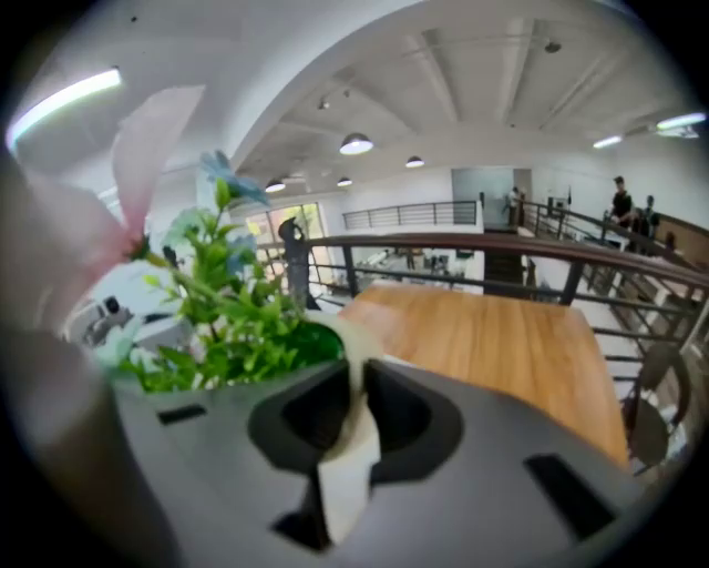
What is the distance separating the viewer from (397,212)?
250.75 inches

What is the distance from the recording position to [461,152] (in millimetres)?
4118

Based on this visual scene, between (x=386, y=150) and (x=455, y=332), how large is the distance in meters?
6.958

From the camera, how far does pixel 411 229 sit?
626.2cm

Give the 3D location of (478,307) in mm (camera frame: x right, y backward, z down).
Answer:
(455, -551, 109)

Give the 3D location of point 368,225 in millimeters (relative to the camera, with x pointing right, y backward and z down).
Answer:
(418, -7128, -2371)

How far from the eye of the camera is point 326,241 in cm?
114.9

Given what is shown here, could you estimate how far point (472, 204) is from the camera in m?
4.904

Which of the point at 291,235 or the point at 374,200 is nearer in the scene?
the point at 291,235

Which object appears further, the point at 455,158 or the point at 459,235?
the point at 455,158

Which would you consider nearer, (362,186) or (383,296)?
(383,296)

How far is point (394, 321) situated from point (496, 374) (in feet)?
1.204

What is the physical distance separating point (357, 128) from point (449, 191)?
3.721 meters

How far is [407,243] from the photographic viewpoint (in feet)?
2.734

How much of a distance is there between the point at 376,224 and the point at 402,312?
685.4 centimetres

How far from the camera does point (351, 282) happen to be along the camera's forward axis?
1206mm

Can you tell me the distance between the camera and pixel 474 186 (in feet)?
15.284

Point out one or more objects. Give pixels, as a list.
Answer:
- leaves (221, 315)
